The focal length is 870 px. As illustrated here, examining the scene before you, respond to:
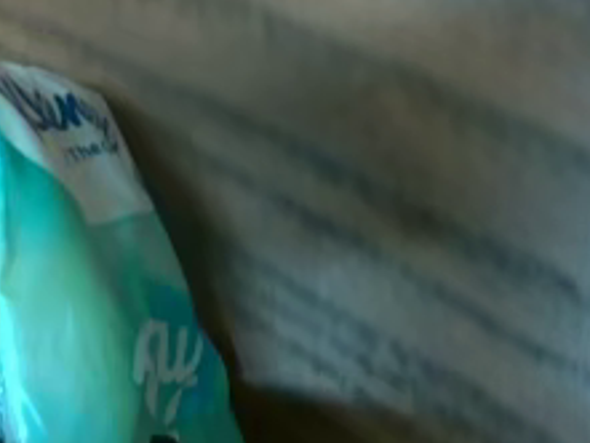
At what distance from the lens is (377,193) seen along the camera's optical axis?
119 mm

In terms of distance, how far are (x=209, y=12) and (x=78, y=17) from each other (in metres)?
0.020

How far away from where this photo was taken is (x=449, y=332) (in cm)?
11.7

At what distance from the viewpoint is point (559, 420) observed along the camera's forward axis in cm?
11.5

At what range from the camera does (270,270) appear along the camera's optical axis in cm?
12.1

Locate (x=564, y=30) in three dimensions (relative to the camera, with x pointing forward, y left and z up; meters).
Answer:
(0.117, -0.033, 0.024)

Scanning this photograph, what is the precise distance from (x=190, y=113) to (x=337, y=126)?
0.021 m

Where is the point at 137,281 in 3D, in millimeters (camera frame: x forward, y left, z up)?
(90, 17, -6)

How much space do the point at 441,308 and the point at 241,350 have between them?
0.026 meters

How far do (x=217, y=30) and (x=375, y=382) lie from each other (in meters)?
0.052

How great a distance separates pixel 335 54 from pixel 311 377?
0.043 m

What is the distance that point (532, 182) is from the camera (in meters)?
0.117

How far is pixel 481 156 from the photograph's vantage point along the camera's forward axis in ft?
0.386

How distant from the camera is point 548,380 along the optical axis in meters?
0.116

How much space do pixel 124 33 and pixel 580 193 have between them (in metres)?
0.064

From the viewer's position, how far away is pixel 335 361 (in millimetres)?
119

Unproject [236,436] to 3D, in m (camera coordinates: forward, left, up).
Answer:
(0.112, 0.008, -0.027)

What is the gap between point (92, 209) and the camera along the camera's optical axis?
0.085 meters
